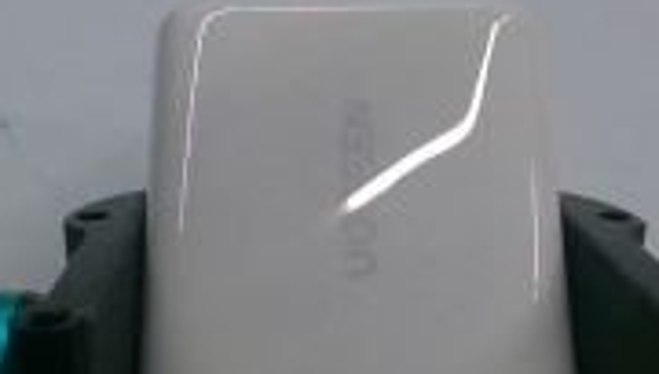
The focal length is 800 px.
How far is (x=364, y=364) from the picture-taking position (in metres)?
0.089

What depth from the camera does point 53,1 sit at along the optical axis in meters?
0.174

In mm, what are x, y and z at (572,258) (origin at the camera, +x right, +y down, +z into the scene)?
(29, 9, 97)

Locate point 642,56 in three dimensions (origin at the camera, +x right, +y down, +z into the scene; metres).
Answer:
(0.066, -0.027, 0.177)

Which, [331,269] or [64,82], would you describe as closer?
[331,269]

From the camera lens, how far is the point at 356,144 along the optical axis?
0.319 ft

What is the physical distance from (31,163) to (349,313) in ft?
0.310

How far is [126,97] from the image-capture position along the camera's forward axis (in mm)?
166

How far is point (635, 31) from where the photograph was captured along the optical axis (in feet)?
0.589

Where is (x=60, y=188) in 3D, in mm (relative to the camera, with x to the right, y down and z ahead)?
(-54, 0, 157)

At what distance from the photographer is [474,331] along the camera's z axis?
9.1cm

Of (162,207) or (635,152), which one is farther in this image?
(635,152)

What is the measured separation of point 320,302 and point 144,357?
22 millimetres

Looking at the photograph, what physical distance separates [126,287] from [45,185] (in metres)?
0.078

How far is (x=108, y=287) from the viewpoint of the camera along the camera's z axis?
0.081 m

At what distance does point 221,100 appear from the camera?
0.329 ft

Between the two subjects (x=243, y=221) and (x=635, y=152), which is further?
(x=635, y=152)

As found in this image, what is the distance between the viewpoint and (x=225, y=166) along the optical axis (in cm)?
9.7

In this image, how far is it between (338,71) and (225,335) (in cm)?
3.6
